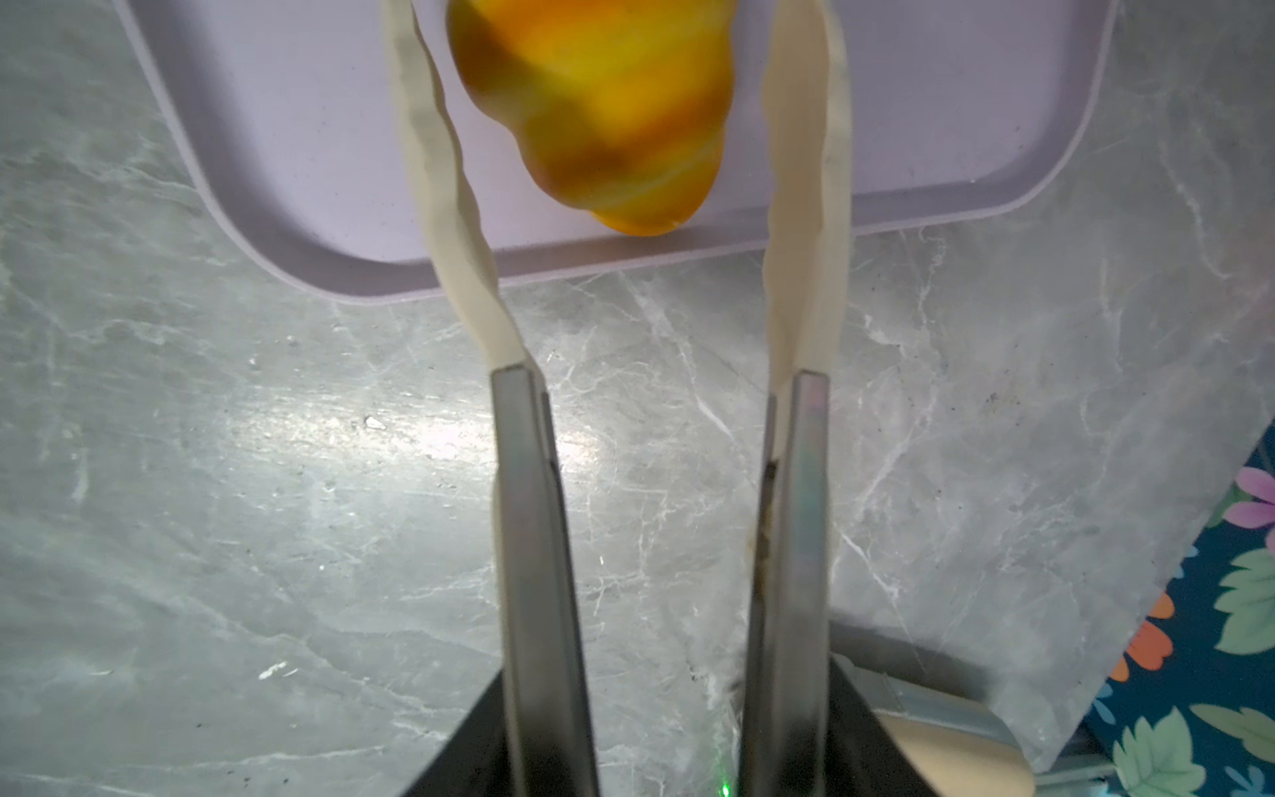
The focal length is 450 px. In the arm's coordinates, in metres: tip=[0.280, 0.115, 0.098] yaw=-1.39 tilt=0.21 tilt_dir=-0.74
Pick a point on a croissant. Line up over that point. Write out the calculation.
Croissant: pixel (606, 103)
Where the gripper would land: (625, 444)
Error right in the picture ≈ -0.005 m
Error up in the picture ≈ 0.101 m
Picture right, in the arm's axes = (cos(yaw), sin(yaw)) = (cos(-1.39), sin(-1.39)) = (0.180, -0.984)
Picture up, in the arm's axes = (-sin(yaw), cos(yaw)) = (0.984, 0.180)
Move = error right × picture right + error up × picture up = -0.005 × (0.180, -0.984) + 0.101 × (0.984, 0.180) = (0.098, 0.023) m
Goal = tip + move = (0.280, 0.115) + (0.098, 0.023) = (0.378, 0.138) m
Distance to move = √(0.098² + 0.023²) = 0.101 m
Lined up before moving (within 0.02 m)? 0.101 ≥ 0.02, so no
